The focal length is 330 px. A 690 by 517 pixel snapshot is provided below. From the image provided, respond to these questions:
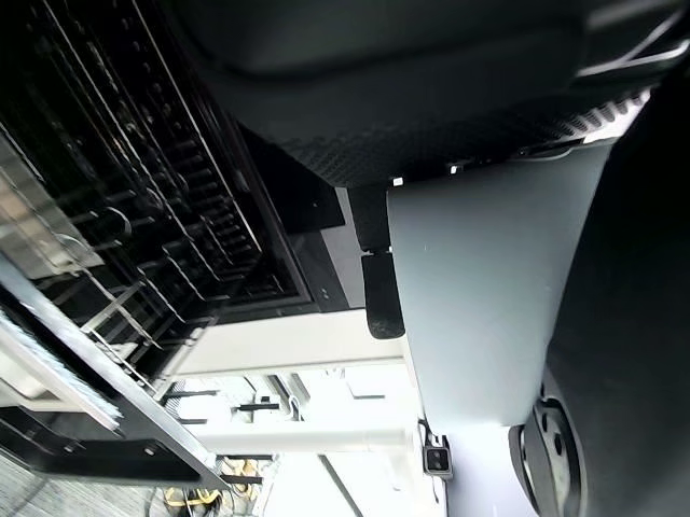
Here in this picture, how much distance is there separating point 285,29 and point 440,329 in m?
0.074

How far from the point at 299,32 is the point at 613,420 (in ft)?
0.303

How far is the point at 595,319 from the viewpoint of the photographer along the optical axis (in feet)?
0.240

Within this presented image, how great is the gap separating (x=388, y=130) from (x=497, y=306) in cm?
5.2

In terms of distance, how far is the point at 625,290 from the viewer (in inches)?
2.54

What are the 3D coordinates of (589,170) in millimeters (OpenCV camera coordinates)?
(44, -20, 64)

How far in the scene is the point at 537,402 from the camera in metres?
0.094

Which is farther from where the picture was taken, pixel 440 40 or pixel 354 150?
pixel 354 150

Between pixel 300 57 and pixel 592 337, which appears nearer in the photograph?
pixel 300 57

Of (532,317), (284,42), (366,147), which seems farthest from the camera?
(532,317)

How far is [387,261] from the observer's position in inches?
4.52

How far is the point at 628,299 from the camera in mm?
65

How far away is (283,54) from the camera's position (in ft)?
0.138

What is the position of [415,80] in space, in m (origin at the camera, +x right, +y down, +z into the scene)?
(0.008, -0.027, 0.047)

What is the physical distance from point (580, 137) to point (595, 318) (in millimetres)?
39

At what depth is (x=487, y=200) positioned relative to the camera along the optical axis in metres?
0.070

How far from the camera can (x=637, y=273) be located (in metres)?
0.061

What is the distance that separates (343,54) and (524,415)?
0.353ft

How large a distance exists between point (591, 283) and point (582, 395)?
2.7cm

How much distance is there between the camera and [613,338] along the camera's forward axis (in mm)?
70

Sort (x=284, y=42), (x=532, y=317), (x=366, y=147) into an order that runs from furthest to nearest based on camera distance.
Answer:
(x=532, y=317)
(x=366, y=147)
(x=284, y=42)

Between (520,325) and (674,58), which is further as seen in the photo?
(520,325)

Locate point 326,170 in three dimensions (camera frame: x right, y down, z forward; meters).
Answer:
(-0.007, -0.021, 0.069)
